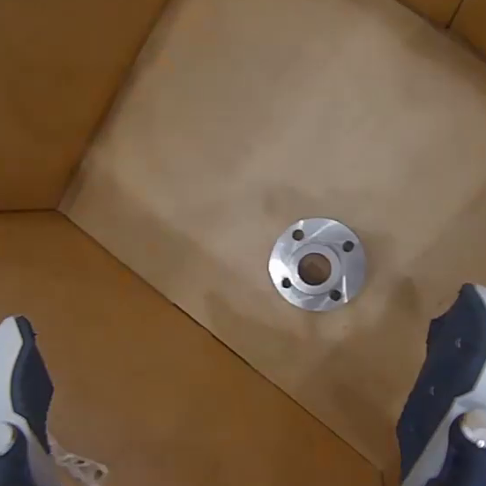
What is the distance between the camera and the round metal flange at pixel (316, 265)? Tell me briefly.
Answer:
The range from the camera to the round metal flange at pixel (316, 265) is 9.9 inches.
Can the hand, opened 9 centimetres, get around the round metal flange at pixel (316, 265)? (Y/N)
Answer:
Y
